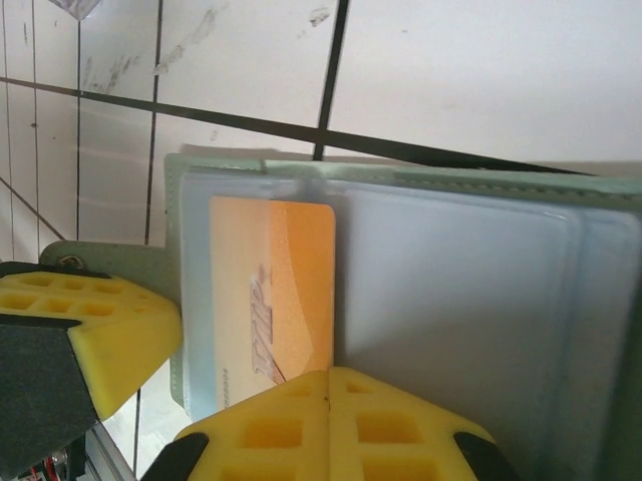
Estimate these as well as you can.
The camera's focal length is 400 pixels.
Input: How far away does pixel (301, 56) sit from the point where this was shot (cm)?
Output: 10.8 centimetres, roughly.
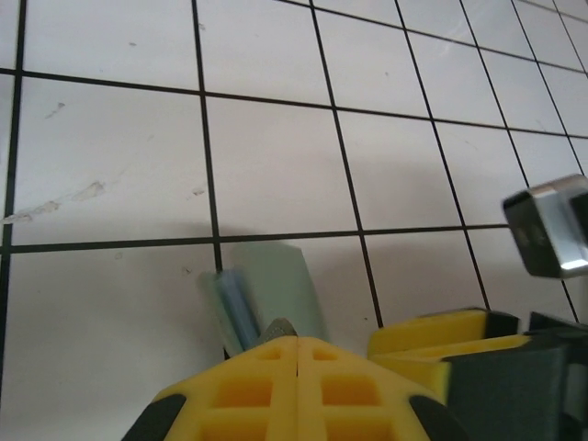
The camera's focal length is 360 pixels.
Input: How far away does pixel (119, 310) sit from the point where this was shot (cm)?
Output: 17.9 centimetres, roughly.
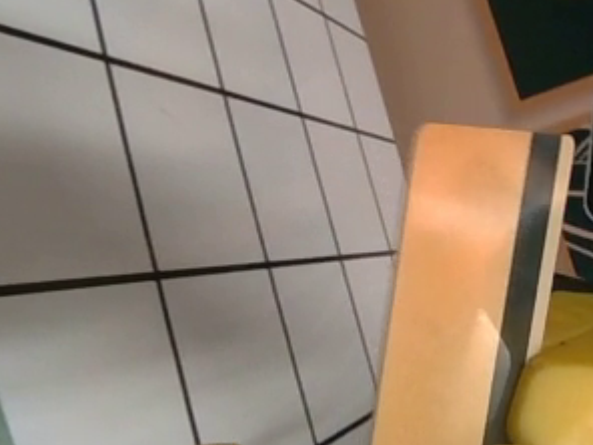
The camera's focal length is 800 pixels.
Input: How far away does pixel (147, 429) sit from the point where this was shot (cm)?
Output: 31.0 centimetres, roughly.
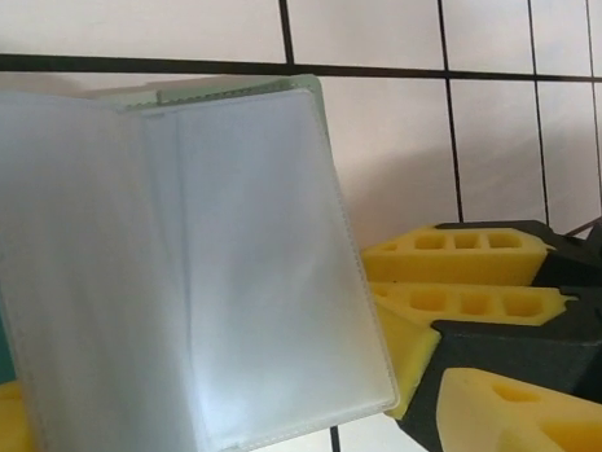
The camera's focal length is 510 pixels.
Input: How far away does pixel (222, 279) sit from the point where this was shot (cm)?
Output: 14.0 centimetres, roughly.
